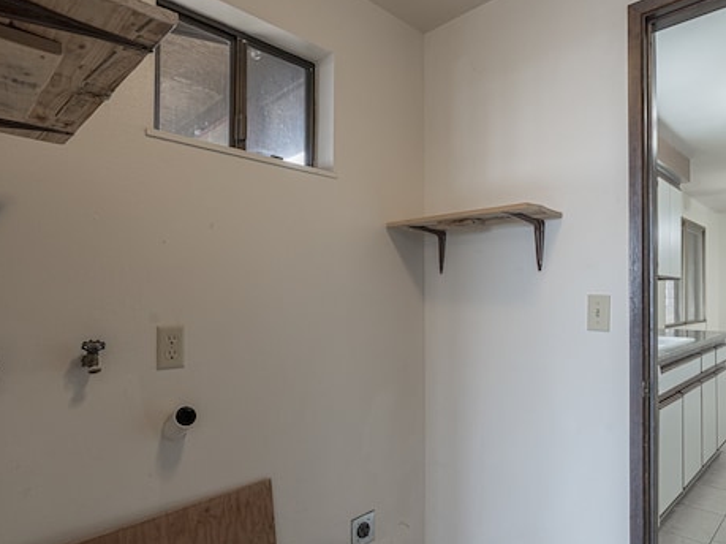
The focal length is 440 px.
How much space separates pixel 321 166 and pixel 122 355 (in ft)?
3.18

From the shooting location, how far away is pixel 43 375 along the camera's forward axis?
1.15 metres

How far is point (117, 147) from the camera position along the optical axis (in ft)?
4.17

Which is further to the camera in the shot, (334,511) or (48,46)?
(334,511)

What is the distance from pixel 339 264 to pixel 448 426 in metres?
0.89

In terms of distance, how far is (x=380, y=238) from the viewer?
1.89 m

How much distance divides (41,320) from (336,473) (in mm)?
1094

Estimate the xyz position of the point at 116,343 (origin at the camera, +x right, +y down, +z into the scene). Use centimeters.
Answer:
(-66, 20, 125)

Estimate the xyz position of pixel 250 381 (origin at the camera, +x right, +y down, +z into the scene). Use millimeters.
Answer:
(-369, 370, 1488)

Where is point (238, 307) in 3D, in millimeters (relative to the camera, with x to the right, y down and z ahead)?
(-402, 120, 1473)

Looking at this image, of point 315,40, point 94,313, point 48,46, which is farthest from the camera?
point 315,40

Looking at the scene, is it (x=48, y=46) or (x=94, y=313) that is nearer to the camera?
(x=48, y=46)

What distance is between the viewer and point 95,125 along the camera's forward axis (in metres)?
1.24

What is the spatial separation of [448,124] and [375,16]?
54 centimetres

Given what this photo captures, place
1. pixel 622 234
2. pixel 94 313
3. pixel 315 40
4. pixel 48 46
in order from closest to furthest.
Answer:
pixel 48 46 → pixel 94 313 → pixel 622 234 → pixel 315 40

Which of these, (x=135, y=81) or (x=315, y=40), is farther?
(x=315, y=40)

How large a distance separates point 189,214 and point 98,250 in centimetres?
26

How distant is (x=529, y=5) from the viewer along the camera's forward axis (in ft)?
5.72

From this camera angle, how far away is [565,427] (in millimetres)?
1552

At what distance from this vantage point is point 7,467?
1096 mm

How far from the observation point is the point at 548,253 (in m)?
1.63

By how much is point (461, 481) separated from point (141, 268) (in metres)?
1.53

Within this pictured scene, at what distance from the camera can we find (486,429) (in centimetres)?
180
